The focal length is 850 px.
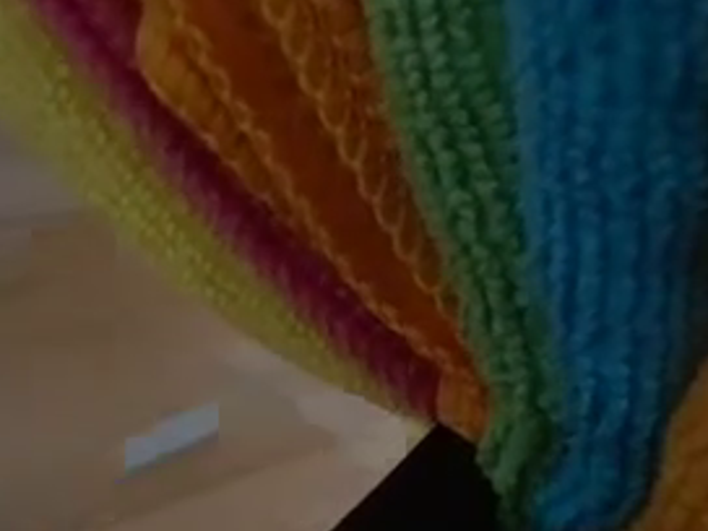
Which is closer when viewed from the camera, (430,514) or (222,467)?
(430,514)

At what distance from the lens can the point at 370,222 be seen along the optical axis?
7.8cm

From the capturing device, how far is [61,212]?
256 millimetres

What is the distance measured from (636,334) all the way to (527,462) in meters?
0.015

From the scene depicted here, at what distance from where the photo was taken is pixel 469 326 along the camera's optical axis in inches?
2.82

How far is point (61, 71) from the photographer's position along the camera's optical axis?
0.087 metres

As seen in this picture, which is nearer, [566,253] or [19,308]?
[566,253]

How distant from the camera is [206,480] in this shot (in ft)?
0.840

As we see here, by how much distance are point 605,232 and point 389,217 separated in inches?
0.83

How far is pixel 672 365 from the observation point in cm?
6.3

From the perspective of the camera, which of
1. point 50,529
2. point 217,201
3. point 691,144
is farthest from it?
point 50,529

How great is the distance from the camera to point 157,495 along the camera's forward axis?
248 millimetres

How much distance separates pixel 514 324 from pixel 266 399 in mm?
210

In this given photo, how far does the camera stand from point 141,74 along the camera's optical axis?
0.085 metres

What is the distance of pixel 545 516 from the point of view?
0.225 feet

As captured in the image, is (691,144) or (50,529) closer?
(691,144)

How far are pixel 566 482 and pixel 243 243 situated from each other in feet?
0.129

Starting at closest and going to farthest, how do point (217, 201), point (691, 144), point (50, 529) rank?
point (691, 144), point (217, 201), point (50, 529)

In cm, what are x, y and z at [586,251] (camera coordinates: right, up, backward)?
(1.8, 0.1, -6.2)

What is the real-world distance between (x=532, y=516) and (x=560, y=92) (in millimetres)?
35

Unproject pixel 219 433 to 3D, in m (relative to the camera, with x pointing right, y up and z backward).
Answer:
(-0.039, -0.051, -0.261)

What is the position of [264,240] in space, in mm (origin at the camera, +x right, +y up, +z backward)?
(-8, 2, -86)
